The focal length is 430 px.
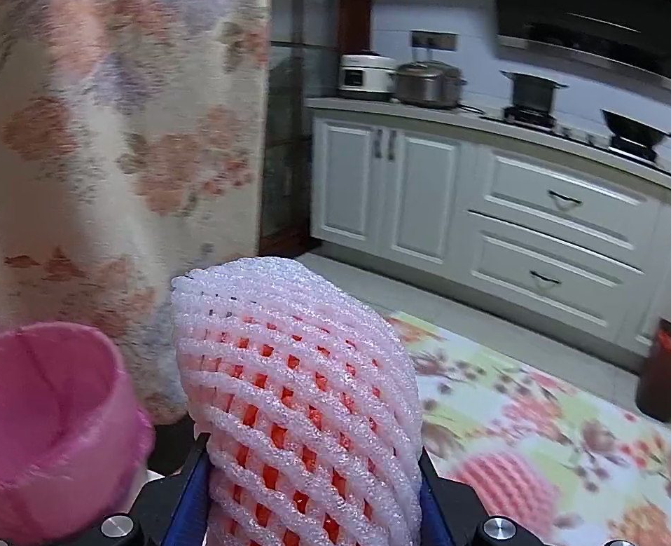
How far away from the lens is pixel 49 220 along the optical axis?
39.0 centimetres

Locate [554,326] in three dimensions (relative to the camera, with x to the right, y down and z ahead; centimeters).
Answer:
(90.2, 18.9, 160.7)

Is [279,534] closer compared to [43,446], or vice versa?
[279,534]

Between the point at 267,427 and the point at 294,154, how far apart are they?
7.303 ft

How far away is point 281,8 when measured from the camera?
1803 millimetres

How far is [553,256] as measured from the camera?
1514 millimetres

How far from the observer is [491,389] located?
1.466ft

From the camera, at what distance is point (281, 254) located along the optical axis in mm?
2183

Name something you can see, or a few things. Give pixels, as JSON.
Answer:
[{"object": "pink-and-white foam fruit net", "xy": [297, 423]}]

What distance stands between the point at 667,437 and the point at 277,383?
510mm

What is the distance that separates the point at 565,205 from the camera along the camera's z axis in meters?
1.43

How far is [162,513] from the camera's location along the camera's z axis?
0.233 feet

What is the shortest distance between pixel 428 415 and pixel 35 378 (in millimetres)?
443

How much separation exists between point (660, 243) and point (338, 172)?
139.2cm

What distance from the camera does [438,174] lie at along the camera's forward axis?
169.2 cm

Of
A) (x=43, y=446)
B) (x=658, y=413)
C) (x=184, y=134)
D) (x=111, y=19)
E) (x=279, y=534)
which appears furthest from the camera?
(x=658, y=413)

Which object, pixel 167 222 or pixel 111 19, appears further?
pixel 167 222

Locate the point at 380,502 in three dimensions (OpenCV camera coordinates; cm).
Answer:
(1.1, 5.2, 8.8)
